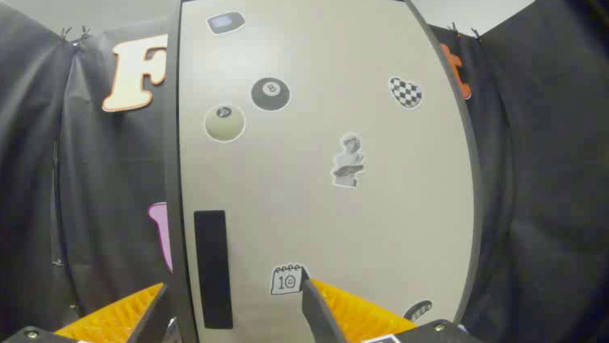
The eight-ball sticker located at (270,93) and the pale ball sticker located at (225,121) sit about 0.060m from each other.
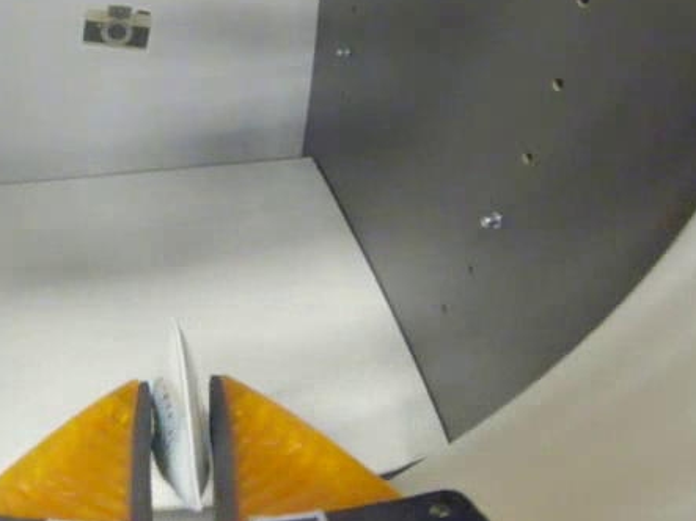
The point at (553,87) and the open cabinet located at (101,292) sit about 0.233m from each other.
